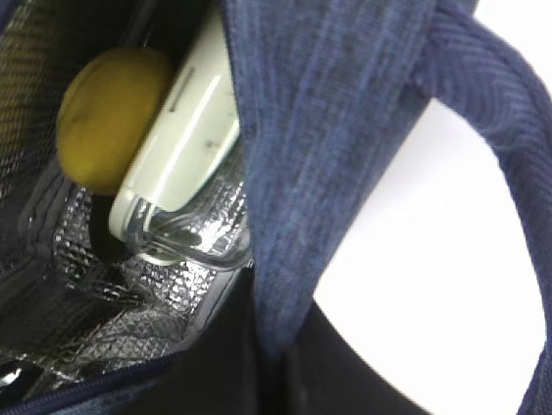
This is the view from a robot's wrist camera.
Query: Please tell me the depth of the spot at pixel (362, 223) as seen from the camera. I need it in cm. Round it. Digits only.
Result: 29
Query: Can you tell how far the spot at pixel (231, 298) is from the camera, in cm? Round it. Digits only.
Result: 10
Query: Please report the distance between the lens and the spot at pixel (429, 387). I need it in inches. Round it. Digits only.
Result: 12
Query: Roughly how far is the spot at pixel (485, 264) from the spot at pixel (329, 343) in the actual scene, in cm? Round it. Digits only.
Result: 24
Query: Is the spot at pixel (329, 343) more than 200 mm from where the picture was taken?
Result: No.
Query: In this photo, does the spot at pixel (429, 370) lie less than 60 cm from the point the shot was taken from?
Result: Yes.
